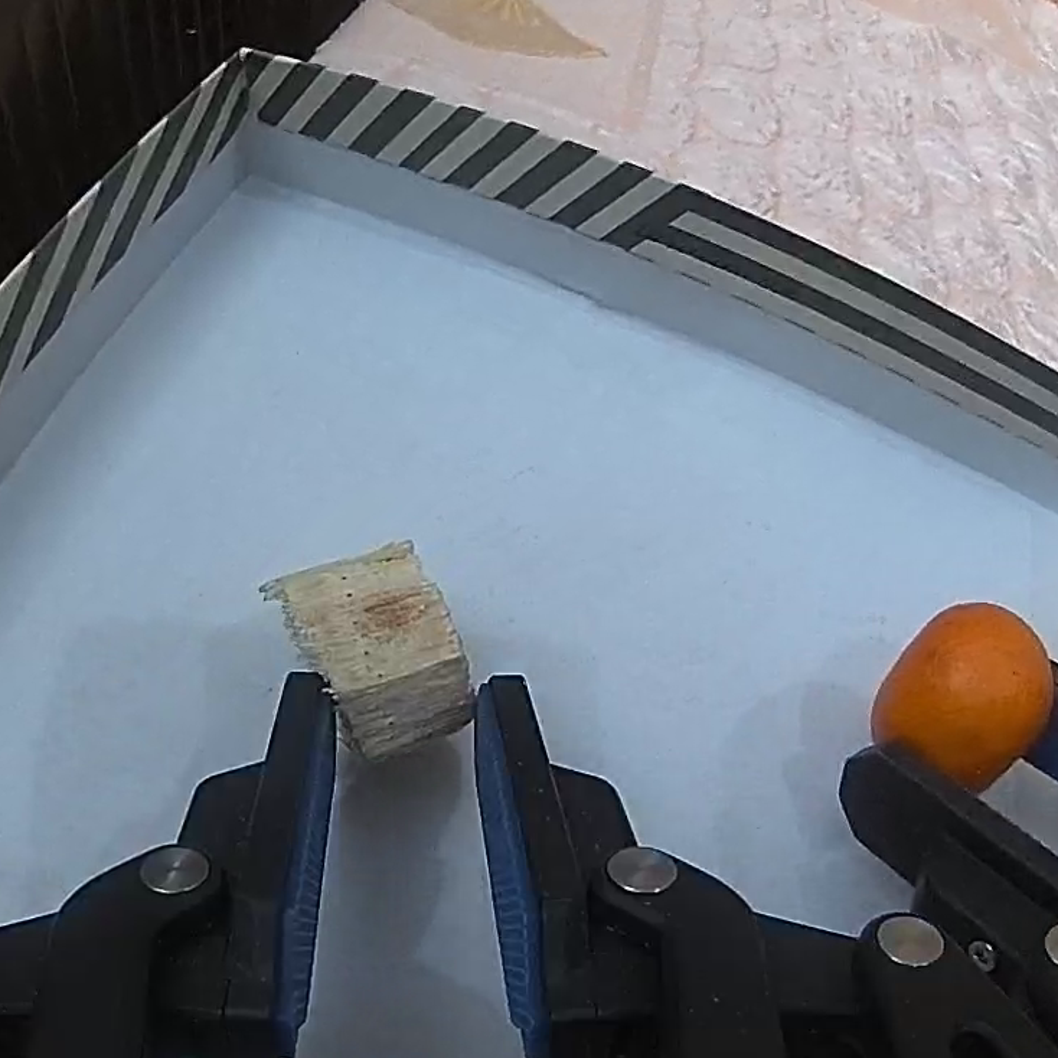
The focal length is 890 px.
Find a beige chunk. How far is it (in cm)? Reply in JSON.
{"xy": [366, 623], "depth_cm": 11.8}
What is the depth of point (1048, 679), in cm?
10.7
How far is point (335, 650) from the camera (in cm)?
11.6
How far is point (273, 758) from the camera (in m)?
0.099
